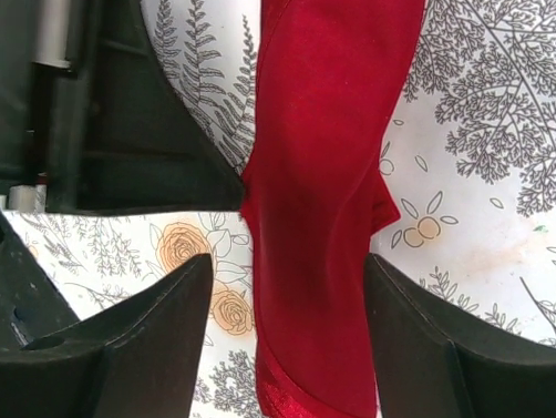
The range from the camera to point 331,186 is 17.0 centimeters.
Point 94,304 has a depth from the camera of 29.6 centimeters.
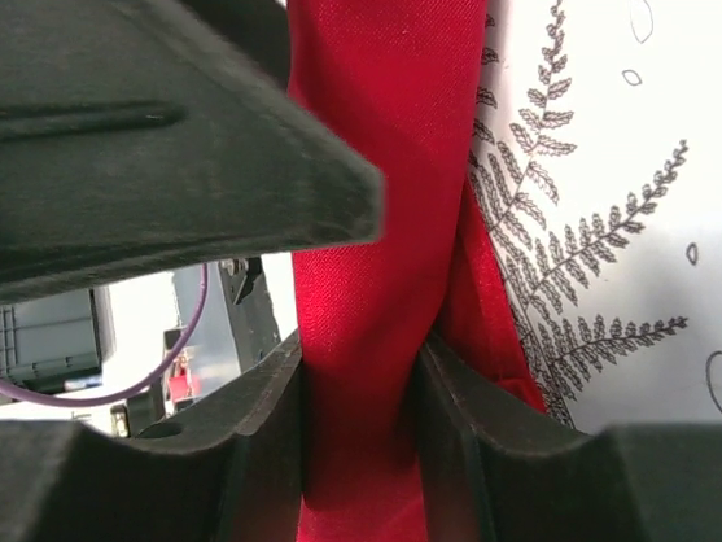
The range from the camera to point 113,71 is 6.7 centimeters.
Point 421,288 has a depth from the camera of 11.4 centimeters.
